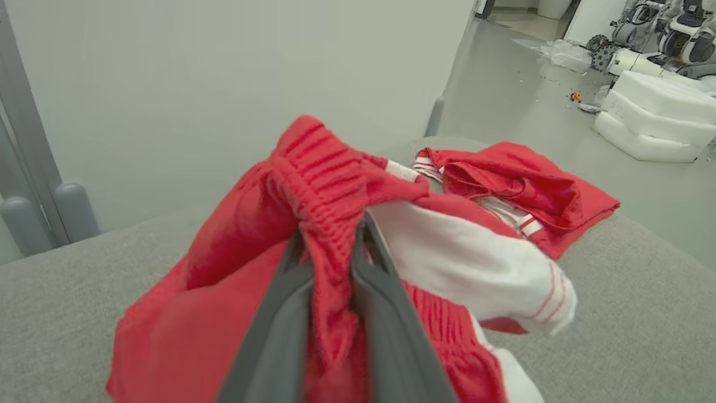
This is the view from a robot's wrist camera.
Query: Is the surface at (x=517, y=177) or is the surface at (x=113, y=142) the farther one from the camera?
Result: The surface at (x=113, y=142).
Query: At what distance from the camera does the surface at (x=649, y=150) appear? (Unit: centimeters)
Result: 171.4 centimeters.
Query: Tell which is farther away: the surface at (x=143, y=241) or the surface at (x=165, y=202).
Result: The surface at (x=165, y=202).
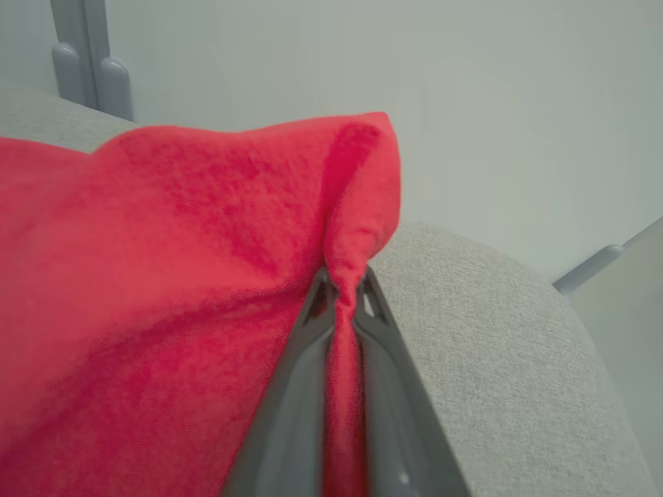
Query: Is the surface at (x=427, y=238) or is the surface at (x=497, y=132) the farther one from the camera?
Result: The surface at (x=497, y=132).
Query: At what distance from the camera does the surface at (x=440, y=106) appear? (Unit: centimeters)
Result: 48.9 centimeters.
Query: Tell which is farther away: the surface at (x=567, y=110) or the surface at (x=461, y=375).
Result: The surface at (x=567, y=110).
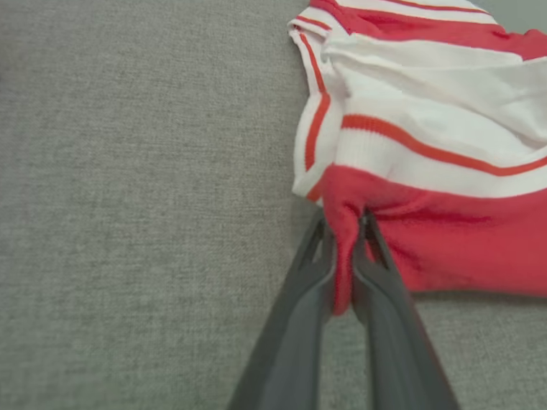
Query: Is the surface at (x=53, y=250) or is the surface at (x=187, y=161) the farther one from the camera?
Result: The surface at (x=187, y=161).
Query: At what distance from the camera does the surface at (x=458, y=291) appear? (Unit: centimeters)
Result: 12.6 centimeters.
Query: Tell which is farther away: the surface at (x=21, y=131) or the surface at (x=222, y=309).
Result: The surface at (x=21, y=131).
